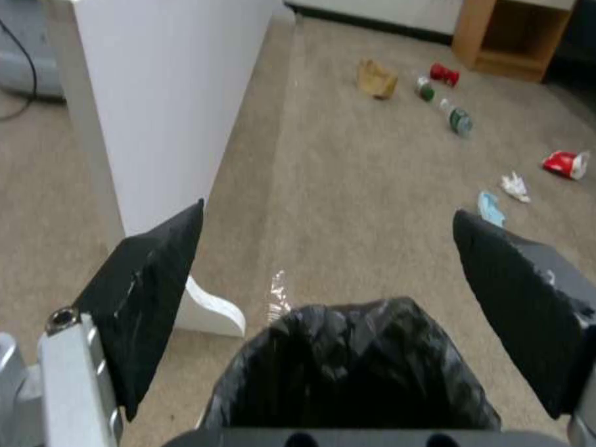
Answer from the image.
Q1. what is distance of the black bag located at (350,365) to the camera
Report lengths in centimeters.
A1. 27.2

Q2. Which of the two, pixel (275,142) or pixel (334,215), is further from the camera?
A2. pixel (275,142)

Q3. What's the z-distance of pixel (531,41) from the camera? Report lengths in centimeters.
A3. 169.8

